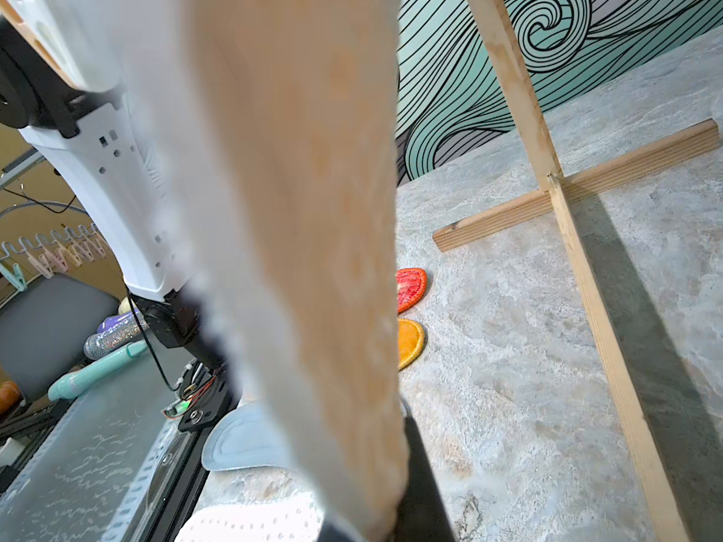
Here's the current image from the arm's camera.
1. Is the point at (680, 427) less than 100 mm out from the lens?
A) Yes
B) No
B)
2. Is the point at (238, 423) less than 1000 mm out from the lens?
A) No
B) Yes
B)
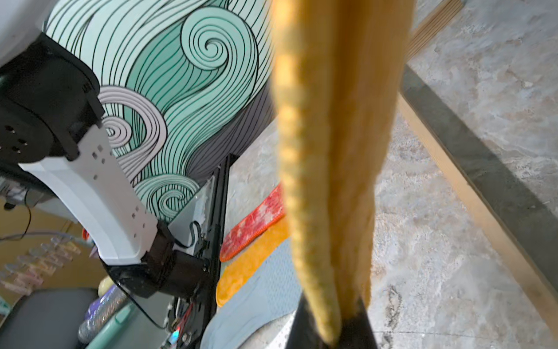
3. Is the point at (224, 146) less than 400 mm out from the lens?
A) No
B) Yes
A)
4. Is the point at (512, 13) less than 130 mm out from the lens?
A) No
B) Yes
A)
